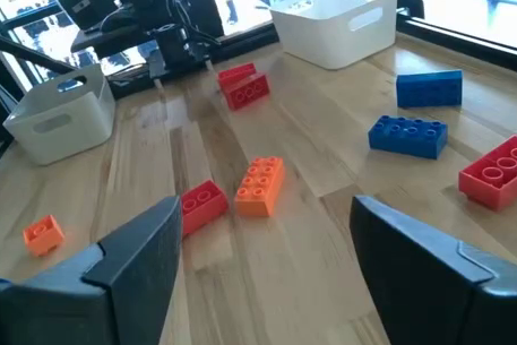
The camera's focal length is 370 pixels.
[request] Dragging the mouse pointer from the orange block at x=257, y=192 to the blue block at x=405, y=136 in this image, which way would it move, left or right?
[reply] right
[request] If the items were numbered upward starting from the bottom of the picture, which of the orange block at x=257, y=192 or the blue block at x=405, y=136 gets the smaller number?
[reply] the orange block
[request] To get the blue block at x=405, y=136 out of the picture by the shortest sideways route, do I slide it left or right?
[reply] right
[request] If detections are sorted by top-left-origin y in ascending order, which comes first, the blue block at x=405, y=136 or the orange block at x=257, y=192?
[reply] the blue block
